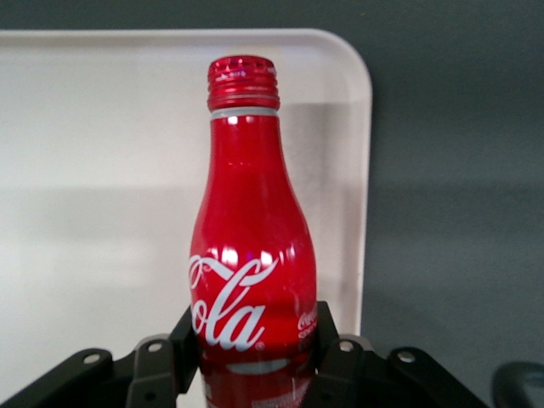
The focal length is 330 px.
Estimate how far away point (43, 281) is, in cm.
20.7
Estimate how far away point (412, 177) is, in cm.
19.3
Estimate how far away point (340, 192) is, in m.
0.194
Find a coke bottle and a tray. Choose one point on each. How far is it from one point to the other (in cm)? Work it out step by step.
Coke bottle: at (252, 255), depth ≈ 10.8 cm
Tray: at (102, 127), depth ≈ 19.4 cm
Difference in the image plane ≈ 11.5 cm
Depth difference = 19.4 - 10.8 = 8.6 cm
Distance = √(difference in the image plane² + depth difference²) = √(11.5² + 8.6²) = 14.4 cm
